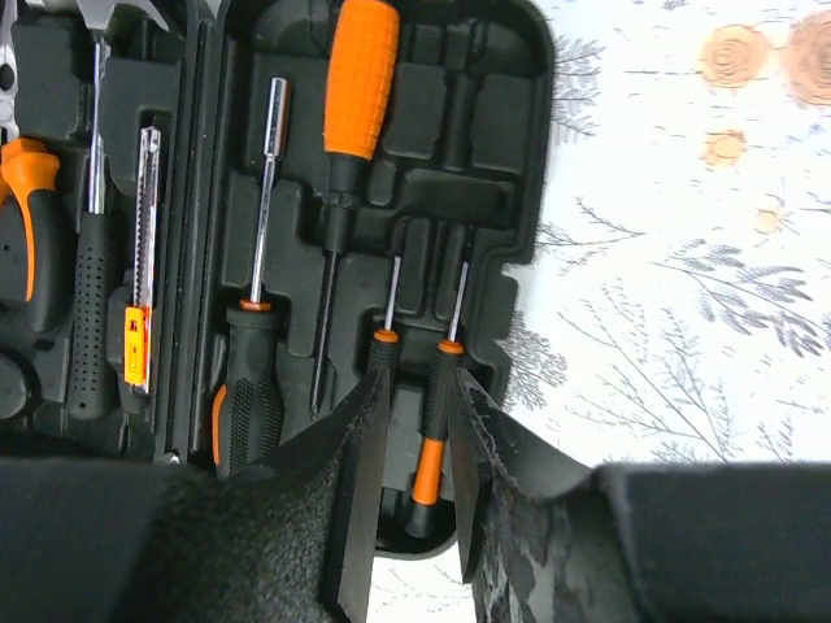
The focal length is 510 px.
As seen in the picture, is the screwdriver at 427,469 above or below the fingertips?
below
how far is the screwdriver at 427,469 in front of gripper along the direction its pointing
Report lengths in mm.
15
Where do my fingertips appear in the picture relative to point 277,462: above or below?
above
